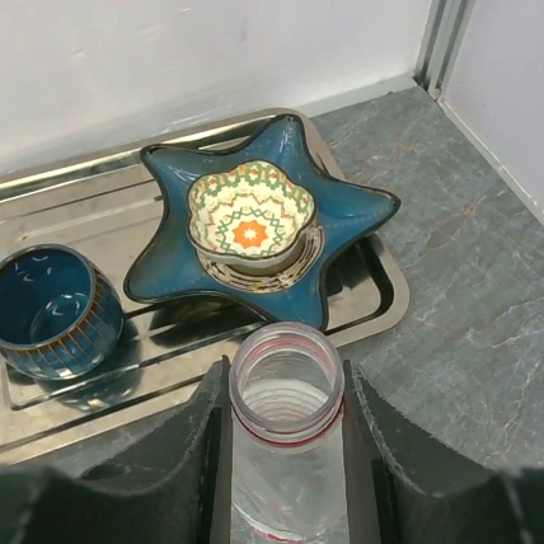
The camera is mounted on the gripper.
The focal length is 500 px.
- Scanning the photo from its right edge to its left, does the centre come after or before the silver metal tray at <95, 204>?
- Before
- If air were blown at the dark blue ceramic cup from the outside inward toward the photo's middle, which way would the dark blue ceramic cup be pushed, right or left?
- Right
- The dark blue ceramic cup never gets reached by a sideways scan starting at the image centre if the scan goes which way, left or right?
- Right
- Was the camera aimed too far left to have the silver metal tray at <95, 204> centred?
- No
